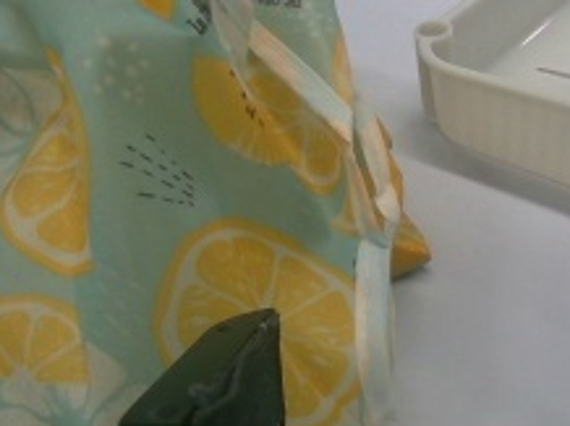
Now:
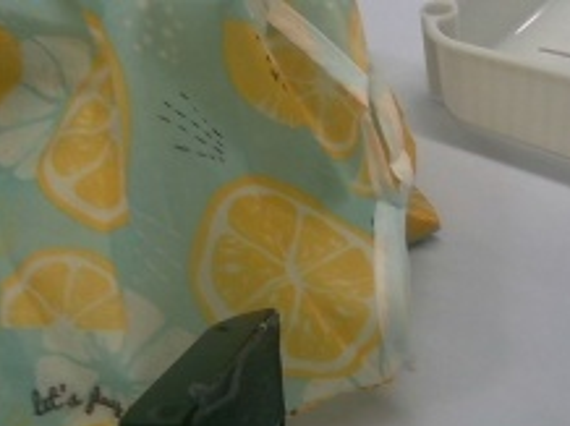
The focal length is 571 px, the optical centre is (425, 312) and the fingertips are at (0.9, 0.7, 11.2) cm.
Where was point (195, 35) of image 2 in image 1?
[162, 73]
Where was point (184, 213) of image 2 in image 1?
[148, 263]
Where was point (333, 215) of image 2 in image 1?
[313, 256]
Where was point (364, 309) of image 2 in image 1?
[343, 359]
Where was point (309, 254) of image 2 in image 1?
[286, 300]
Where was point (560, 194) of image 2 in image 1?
[556, 223]
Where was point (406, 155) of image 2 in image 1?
[393, 189]
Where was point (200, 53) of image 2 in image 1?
[167, 92]
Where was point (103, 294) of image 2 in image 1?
[65, 344]
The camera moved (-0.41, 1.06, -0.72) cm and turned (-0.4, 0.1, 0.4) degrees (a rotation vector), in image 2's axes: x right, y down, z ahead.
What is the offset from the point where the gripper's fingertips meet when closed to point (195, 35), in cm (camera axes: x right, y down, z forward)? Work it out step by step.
Match in image 1: (162, 73)
Lens distortion: small
With the camera's turn undone = (162, 73) rotated by (0.4, -0.1, -0.4) degrees = (158, 70)
Parallax in x = 158 − 195 = -37 px
Pixels from centre = 158 − 425 = -267 px
Depth = (focal length × move right − pixels from centre × move ahead) / parallax = (571 × (-0.41) − (-267) × (-0.72)) / (-37) = (-234.11 − 192.24) / (-37) = -426.35 / (-37) = 11.5 cm
Right of the camera = (x − centre x) × depth / focal length = (195 − 425) × 11.5 / 571 = -4.6 cm
Down from the camera = (y − centre y) × depth / focal length = (35 − 312) × 11.5 / 571 = -5.6 cm
From the fingertips = (right, down, depth) − fingertips = (-4.6, -5.6, 11.5) − (0.9, 0.7, 11.2) = (-5.5, -6.3, 0.3) cm
Would closing now pinch that exact spot? no
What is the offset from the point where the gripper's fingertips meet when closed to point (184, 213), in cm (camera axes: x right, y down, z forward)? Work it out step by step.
Match in image 1: (148, 263)
Lens distortion: small
With the camera's turn undone = (148, 263) rotated by (0.4, -0.1, -0.4) degrees = (146, 261)
Parallax in y = 261 − 213 = 48 px
Pixels from centre = 261 − 312 = -51 px
Depth = (focal length × move down − pixels from centre × move ahead) / parallax = (571 × 1.06 − (-51) × (-0.72)) / 48 = (605.26 − 36.72) / 48 = 568.54 / 48 = 11.8 cm
Right of the camera = (x − centre x) × depth / focal length = (184 − 425) × 11.8 / 571 = -5.0 cm
Down from the camera = (y − centre y) × depth / focal length = (213 − 312) × 11.8 / 571 = -2.0 cm
From the fingertips = (right, down, depth) − fingertips = (-5.0, -2.0, 11.8) − (0.9, 0.7, 11.2) = (-5.9, -2.7, 0.6) cm
Would closing now pinch that exact spot? no
